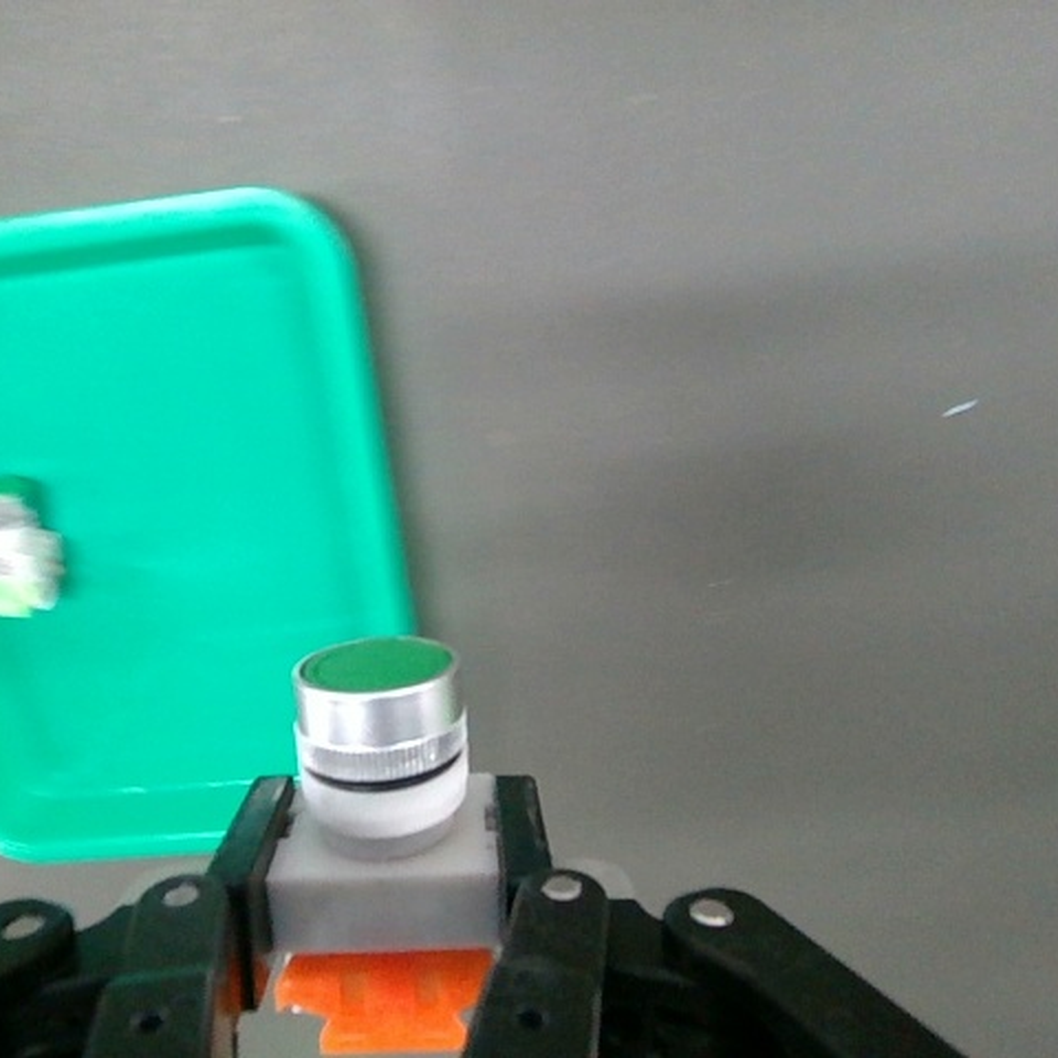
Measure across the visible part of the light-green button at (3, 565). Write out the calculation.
Physical size ≈ 6.0 cm
Endpoints: (3, 494), (3, 616)
Size in pixels = 616 - 494 = 122 px
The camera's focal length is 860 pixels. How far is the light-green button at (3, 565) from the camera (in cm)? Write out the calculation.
Depth = focal length × physical size / size in pixels = 860 × 6.0 / 122 = 42.3 cm
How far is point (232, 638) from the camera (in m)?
0.45
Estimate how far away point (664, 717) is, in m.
0.46
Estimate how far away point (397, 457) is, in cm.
40.5
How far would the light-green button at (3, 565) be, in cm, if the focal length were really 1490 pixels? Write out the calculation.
Depth = focal length × physical size / size in pixels = 1490 × 6.0 / 122 = 73.3 cm
